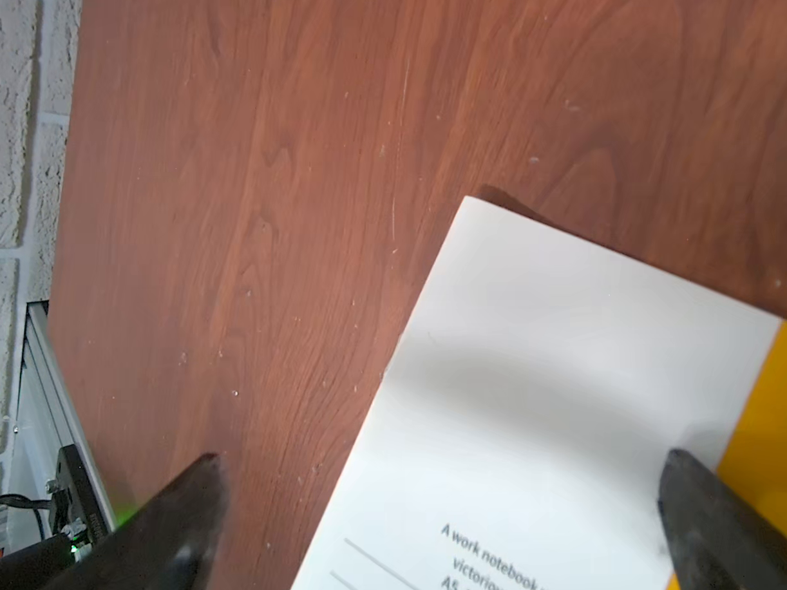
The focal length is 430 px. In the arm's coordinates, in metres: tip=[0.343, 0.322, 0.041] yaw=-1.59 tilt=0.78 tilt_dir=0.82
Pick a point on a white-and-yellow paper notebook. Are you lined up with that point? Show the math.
White-and-yellow paper notebook: at (550, 387)
Spot straight below the gripper: (512, 433)
Gap right in the picture ≈ 0.012 m
Gap up in the picture ≈ 0.014 m
Picture right, in the arm's axes = (cos(yaw), sin(yaw)) = (cos(-1.59), sin(-1.59)) = (-0.019, -1.000)
Picture up, in the arm's axes = (-sin(yaw), cos(yaw)) = (1.000, -0.019)
Move = gap right × picture right + gap up × picture up = 0.012 × (-0.019, -1.000) + 0.014 × (1.000, -0.019) = (0.014, -0.012) m
Goal = tip + move = (0.343, 0.322) + (0.014, -0.012) = (0.357, 0.310) m
Length of the move = √(0.014² + (-0.012)²) = 0.018 m
Lined up (within 0.02 m)? 0.018 < 0.02, so yes
